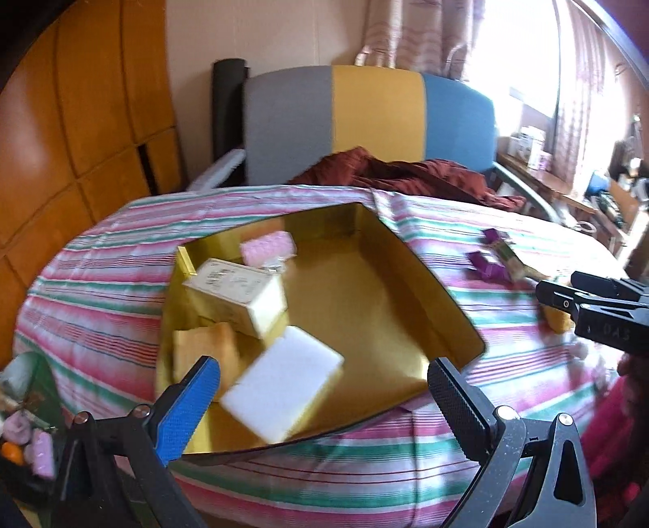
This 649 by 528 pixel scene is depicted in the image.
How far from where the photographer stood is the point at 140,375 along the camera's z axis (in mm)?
217

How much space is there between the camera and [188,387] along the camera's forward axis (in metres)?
0.079

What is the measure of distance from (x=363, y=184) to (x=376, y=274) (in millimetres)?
367

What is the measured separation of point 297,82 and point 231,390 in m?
1.084

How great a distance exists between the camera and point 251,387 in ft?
0.625

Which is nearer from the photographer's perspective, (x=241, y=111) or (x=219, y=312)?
(x=219, y=312)

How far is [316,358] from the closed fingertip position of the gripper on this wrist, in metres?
0.086

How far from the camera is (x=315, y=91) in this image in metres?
0.786

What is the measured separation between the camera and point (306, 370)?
0.202 metres

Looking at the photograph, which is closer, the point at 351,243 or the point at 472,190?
the point at 351,243

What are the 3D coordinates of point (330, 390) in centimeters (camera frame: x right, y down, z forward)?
(0.7, 9.7, 21.5)

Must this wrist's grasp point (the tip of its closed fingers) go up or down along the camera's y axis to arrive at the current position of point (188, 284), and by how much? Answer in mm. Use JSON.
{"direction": "up", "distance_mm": 34}

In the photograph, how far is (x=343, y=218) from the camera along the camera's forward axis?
0.368m

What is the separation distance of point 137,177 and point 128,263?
79.2 cm

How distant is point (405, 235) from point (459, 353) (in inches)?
9.38

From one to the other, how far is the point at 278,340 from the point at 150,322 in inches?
7.75

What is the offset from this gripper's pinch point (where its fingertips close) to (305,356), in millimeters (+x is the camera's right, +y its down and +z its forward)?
(-15, 28, 82)

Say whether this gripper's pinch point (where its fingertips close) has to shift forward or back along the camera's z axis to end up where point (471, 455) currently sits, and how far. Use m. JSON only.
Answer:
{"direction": "back", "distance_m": 0.073}

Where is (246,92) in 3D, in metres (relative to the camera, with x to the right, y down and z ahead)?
(-0.329, -0.819, 0.794)

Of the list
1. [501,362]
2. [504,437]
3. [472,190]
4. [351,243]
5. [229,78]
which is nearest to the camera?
[504,437]

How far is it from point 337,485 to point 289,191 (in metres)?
0.520

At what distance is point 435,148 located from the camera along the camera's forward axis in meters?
0.861

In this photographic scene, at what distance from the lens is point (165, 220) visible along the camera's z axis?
1.564 feet

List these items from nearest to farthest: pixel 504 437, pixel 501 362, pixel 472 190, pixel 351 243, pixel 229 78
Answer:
pixel 504 437 → pixel 501 362 → pixel 351 243 → pixel 472 190 → pixel 229 78

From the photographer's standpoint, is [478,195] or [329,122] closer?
[478,195]

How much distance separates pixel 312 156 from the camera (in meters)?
0.936

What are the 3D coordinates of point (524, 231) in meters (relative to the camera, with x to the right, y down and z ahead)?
(0.471, -0.124, 0.432)
